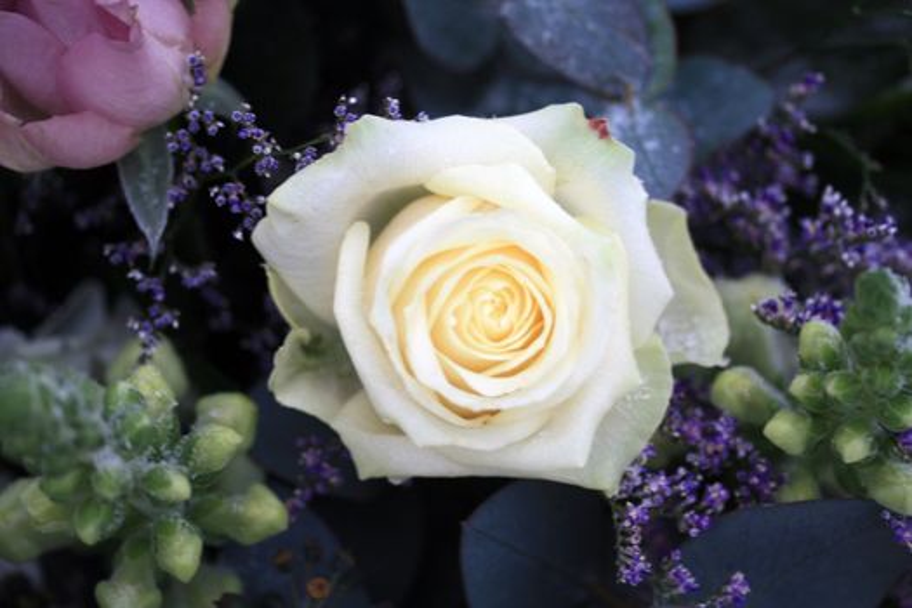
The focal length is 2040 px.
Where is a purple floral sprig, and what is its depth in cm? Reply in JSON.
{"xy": [685, 490], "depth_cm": 37.1}
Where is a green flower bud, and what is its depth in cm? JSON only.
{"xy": [244, 515], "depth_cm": 36.9}
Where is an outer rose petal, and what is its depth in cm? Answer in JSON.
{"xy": [596, 469], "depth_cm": 35.1}
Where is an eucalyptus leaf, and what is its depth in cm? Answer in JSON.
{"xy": [148, 185], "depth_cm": 37.9}
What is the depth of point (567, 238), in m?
0.341
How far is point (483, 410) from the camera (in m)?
0.345
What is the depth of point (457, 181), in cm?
34.3
